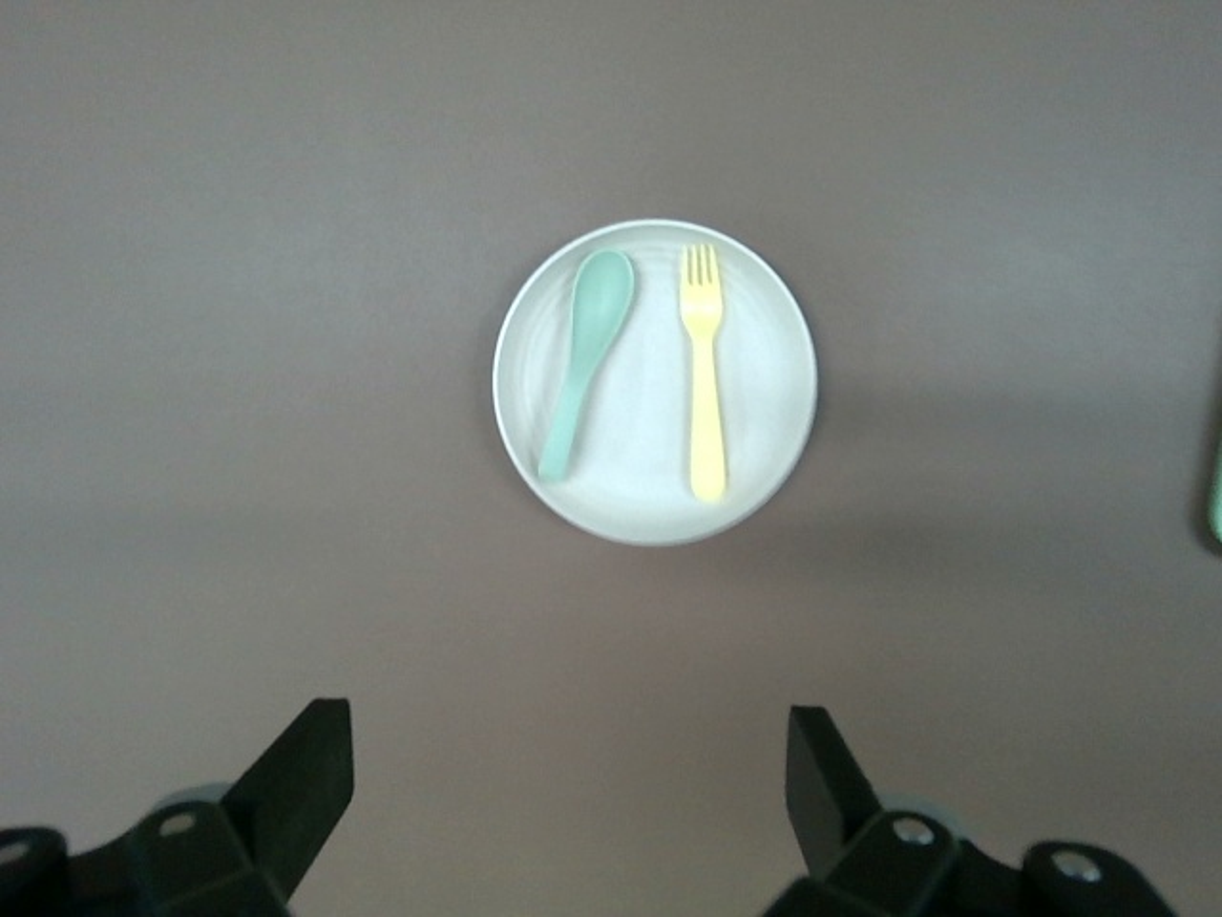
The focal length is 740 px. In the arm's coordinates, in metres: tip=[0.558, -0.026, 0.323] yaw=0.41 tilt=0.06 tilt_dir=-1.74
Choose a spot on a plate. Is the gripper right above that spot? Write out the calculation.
Plate: at (625, 491)
Going straight down, the gripper lands at: (617, 493)
Gap right in the picture ≈ 0.005 m
Gap up in the picture ≈ 0.001 m
Picture right, in the arm's axes = (cos(yaw), sin(yaw)) = (cos(0.41), sin(0.41)) = (0.917, 0.399)
Picture up, in the arm's axes = (-sin(yaw), cos(yaw)) = (-0.399, 0.917)
Move = gap right · picture right + gap up · picture up = 0.005 · (0.917, 0.399) + 0.001 · (-0.399, 0.917) = (0.004, 0.003) m
Goal = tip + move = (0.558, -0.026) + (0.004, 0.003) = (0.562, -0.023) m
Length of the move = √(0.004² + 0.003²) = 0.005 m
Lined up (within 0.02 m)? 0.005 < 0.02, so yes
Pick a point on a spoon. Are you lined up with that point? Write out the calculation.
Spoon: at (604, 281)
Going straight down, the gripper lands at: (617, 493)
Gap right in the picture ≈ -0.006 m
Gap up in the picture ≈ 0.134 m
Picture right, in the arm's axes = (cos(yaw), sin(yaw)) = (cos(0.41), sin(0.41)) = (0.917, 0.399)
Picture up, in the arm's axes = (-sin(yaw), cos(yaw)) = (-0.399, 0.917)
Move = gap right · picture right + gap up · picture up = -0.006 · (0.917, 0.399) + 0.134 · (-0.399, 0.917) = (-0.059, 0.120) m
Goal = tip + move = (0.558, -0.026) + (-0.059, 0.120) = (0.499, 0.094) m
Length of the move = √((-0.059)² + 0.120²) = 0.134 m
Lined up (within 0.02 m)? 0.134 ≥ 0.02, so no
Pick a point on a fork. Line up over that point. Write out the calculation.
Fork: at (701, 306)
Going straight down, the gripper lands at: (617, 493)
Gap right in the picture ≈ 0.055 m
Gap up in the picture ≈ 0.119 m
Picture right, in the arm's axes = (cos(yaw), sin(yaw)) = (cos(0.41), sin(0.41)) = (0.917, 0.399)
Picture up, in the arm's axes = (-sin(yaw), cos(yaw)) = (-0.399, 0.917)
Move = gap right · picture right + gap up · picture up = 0.055 · (0.917, 0.399) + 0.119 · (-0.399, 0.917) = (0.003, 0.131) m
Goal = tip + move = (0.558, -0.026) + (0.003, 0.131) = (0.561, 0.105) m
Length of the move = √(0.003² + 0.131²) = 0.131 m
Lined up before moving (within 0.02 m)? 0.131 ≥ 0.02, so no
